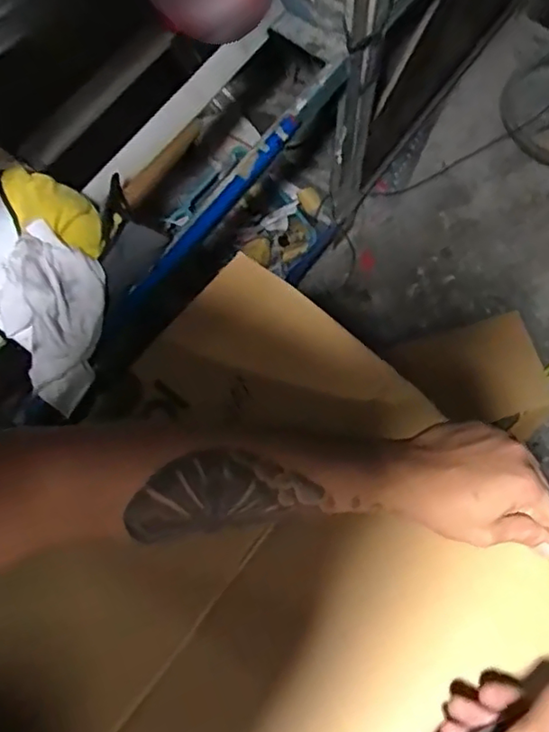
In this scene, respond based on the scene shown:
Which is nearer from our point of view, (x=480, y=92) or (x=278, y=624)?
(x=278, y=624)

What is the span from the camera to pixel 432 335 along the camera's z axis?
1671 mm

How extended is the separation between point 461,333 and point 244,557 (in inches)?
53.84

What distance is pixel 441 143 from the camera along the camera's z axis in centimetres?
216.8

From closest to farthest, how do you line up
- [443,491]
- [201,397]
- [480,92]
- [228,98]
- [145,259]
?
[443,491], [201,397], [145,259], [228,98], [480,92]

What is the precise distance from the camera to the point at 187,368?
48.6cm

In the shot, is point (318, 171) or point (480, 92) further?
point (480, 92)

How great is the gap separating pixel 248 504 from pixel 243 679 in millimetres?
143

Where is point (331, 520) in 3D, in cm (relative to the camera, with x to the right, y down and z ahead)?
(4.4, 12.1, 44.5)

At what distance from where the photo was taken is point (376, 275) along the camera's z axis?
1817mm

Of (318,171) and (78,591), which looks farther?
(318,171)

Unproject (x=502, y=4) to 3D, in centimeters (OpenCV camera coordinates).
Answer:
(73.8, -116.0, 190.5)

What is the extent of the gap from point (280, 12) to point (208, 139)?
0.774m

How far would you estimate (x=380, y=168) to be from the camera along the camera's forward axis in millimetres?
1813

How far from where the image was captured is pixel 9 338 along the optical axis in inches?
37.59

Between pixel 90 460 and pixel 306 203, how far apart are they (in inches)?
58.83

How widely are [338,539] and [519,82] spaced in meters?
2.153

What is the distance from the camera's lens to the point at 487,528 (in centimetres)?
40.6

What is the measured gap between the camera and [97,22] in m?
1.265

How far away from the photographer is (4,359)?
37.05 inches

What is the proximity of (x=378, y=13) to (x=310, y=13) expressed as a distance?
152 mm

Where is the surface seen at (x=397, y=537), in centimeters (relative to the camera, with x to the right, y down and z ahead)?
(9.5, 13.4, 44.0)

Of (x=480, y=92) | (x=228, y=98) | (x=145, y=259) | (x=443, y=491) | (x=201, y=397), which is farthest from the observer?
(x=480, y=92)
